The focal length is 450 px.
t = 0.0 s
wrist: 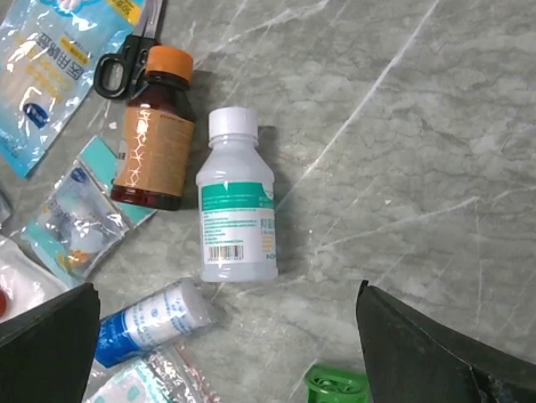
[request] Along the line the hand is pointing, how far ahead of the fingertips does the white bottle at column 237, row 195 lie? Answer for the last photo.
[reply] About 9.4 cm along the axis.
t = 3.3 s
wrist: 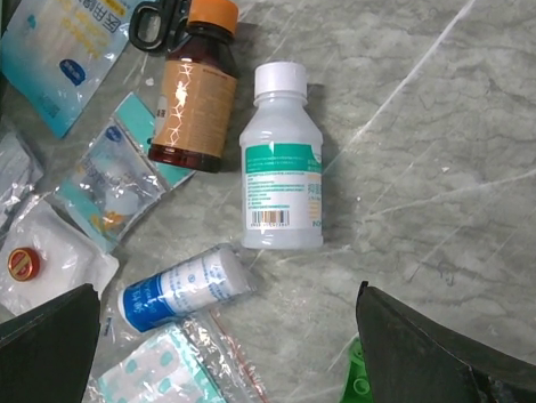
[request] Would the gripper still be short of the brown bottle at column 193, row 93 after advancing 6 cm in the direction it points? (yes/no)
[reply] yes
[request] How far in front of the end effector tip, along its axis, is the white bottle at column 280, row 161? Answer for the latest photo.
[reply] 9.7 cm along the approach axis.
